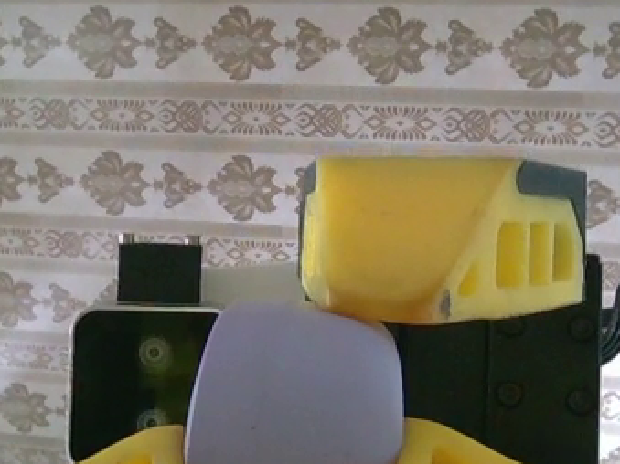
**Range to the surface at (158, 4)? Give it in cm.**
65.3 centimetres.

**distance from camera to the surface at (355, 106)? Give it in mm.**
665 millimetres.

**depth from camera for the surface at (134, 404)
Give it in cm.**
17.7 centimetres.

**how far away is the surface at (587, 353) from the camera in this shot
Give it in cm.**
16.2 centimetres.

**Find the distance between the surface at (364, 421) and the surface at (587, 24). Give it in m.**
0.614 metres.

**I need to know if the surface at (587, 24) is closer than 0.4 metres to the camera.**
No.

